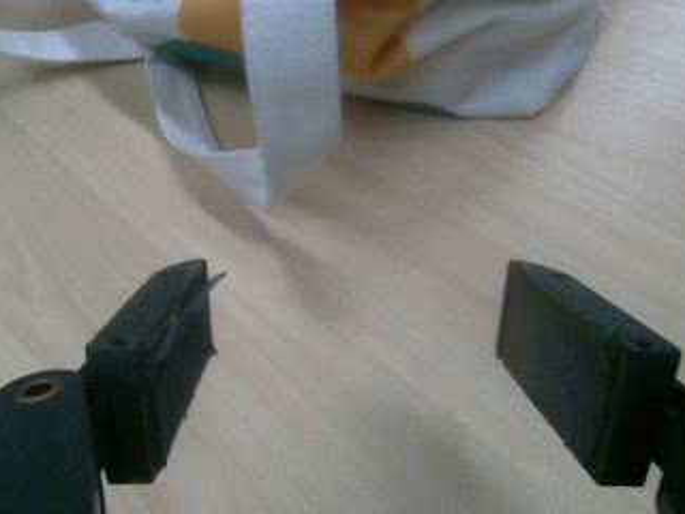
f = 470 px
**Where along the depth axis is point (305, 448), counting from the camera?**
0.132 metres

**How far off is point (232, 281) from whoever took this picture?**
0.167 metres

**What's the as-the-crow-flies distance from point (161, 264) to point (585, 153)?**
0.173 metres

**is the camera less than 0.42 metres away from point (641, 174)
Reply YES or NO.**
YES

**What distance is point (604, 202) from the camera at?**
0.178 metres

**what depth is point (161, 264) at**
0.174 metres

